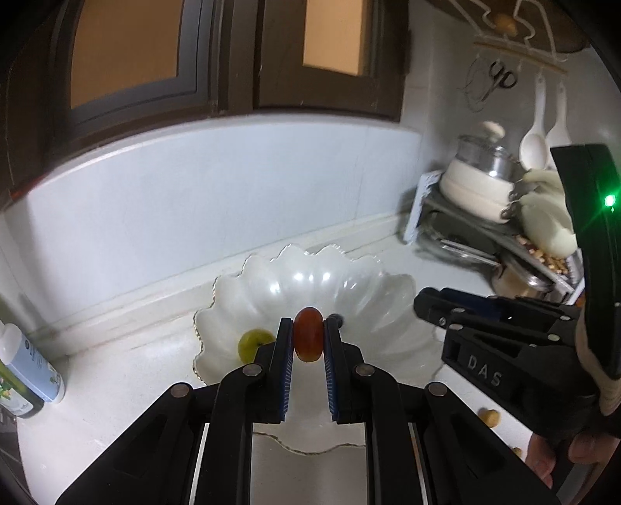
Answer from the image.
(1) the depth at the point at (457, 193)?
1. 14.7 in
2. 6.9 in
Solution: 1. 14.7 in
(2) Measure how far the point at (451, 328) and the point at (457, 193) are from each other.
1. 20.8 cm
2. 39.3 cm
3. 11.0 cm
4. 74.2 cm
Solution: 2. 39.3 cm
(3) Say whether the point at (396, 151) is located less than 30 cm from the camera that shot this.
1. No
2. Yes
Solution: 1. No
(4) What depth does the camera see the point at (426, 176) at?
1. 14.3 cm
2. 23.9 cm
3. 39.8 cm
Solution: 3. 39.8 cm
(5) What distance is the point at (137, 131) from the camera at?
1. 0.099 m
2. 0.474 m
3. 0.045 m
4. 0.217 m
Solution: 4. 0.217 m
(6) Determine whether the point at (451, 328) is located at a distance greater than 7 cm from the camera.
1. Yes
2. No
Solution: 1. Yes
